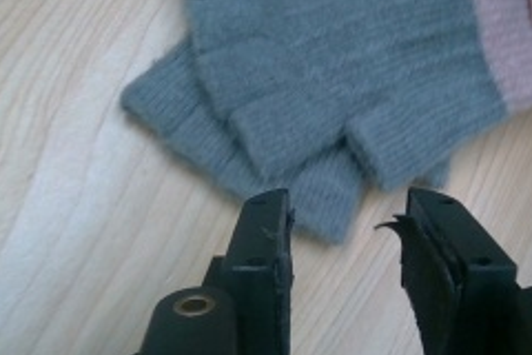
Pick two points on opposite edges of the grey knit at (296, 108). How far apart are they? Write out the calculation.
Physical size: about 15.6 cm
Edges: (125, 108), (528, 108)
Size in the image = 528 - 125 = 403 px
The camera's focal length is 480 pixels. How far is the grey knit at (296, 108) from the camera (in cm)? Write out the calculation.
Depth = focal length * physical size / size in the image = 480 * 15.6 / 403 = 18.6 cm
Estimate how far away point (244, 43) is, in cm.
18.0
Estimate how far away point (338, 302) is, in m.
0.169
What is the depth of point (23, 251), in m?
0.153
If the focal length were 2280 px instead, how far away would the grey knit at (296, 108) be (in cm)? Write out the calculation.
Depth = focal length * physical size / size in the image = 2280 * 15.6 / 403 = 88.3 cm
